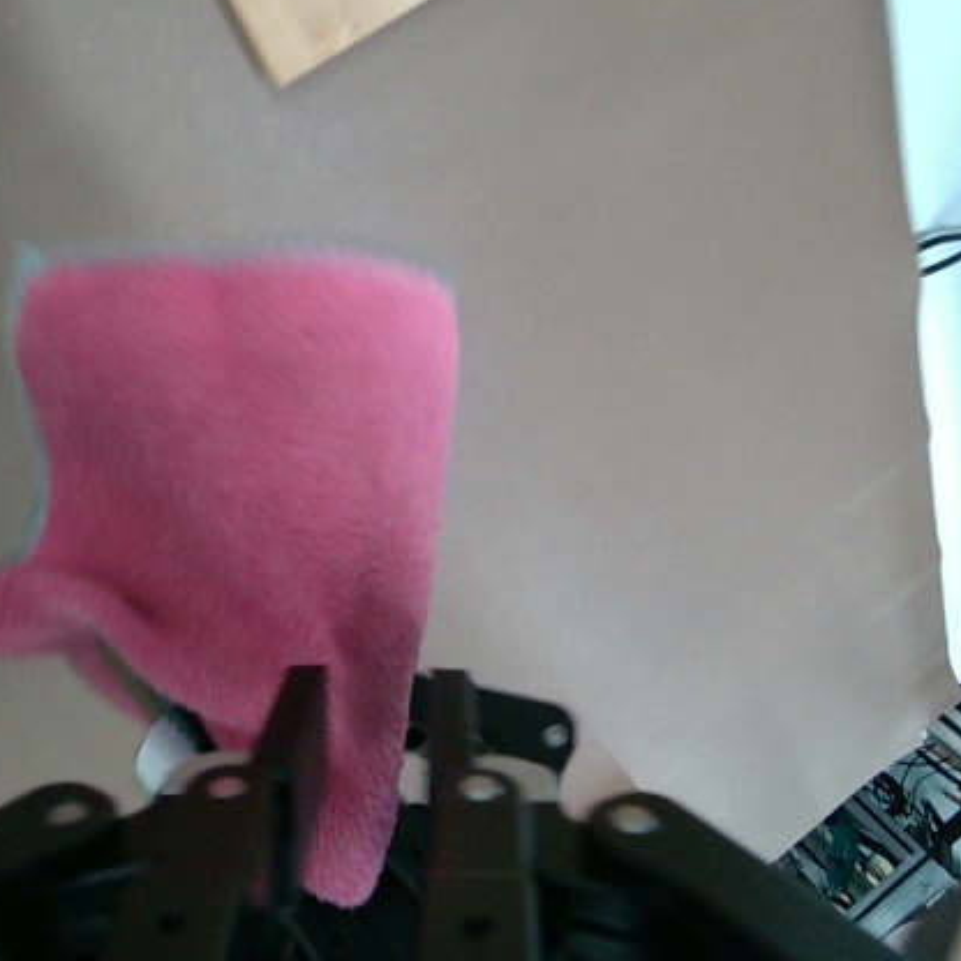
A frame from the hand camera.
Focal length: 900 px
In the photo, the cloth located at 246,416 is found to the left of the gripper.
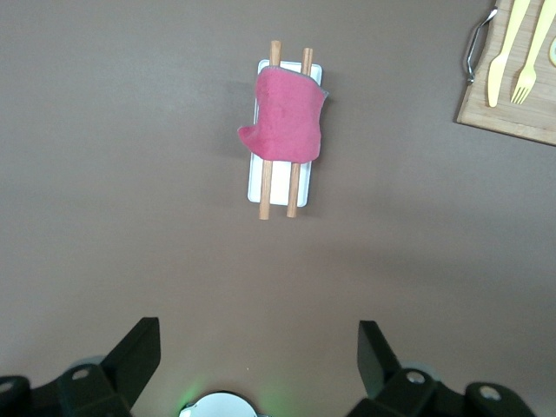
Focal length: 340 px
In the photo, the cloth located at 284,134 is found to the right of the gripper.
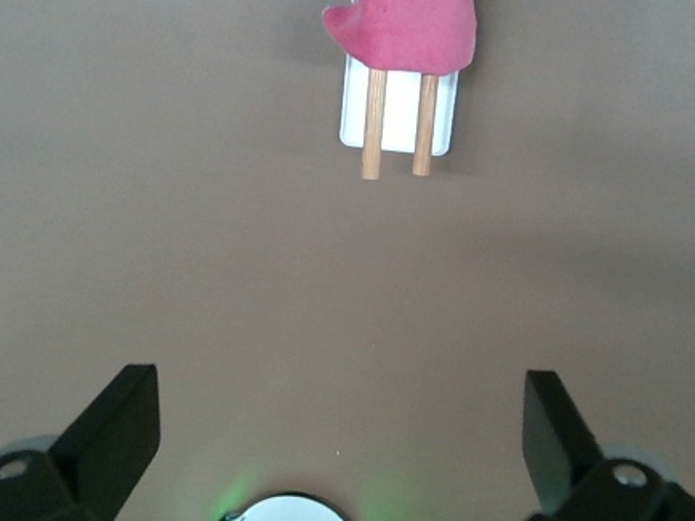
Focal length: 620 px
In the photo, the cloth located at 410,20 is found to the right of the gripper.
